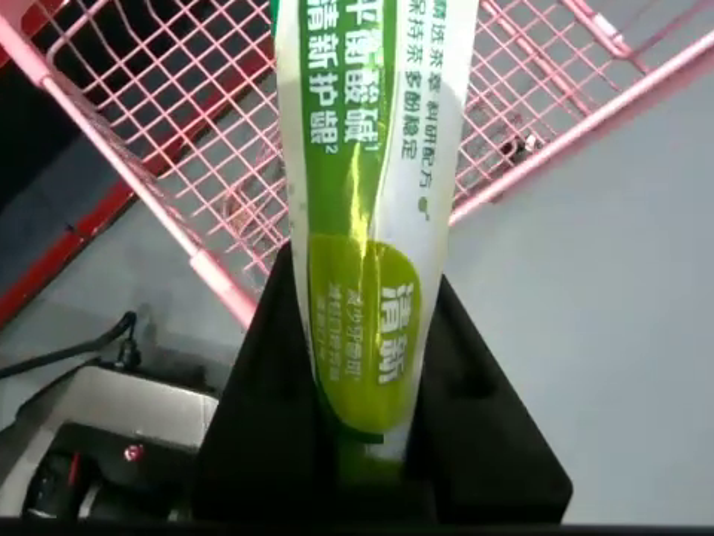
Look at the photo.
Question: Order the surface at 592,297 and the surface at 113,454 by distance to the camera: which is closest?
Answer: Looks like the surface at 113,454.

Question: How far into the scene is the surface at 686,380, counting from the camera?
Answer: 103.7 cm, roughly.

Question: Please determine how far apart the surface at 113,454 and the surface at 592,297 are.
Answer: Looks like 94.0 cm.

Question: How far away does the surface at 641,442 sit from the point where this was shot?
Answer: 102.7 cm or so.

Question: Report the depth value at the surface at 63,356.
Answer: The depth is 98.9 cm.

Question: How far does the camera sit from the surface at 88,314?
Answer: Its depth is about 99.4 cm.

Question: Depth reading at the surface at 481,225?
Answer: Roughly 101.6 cm.

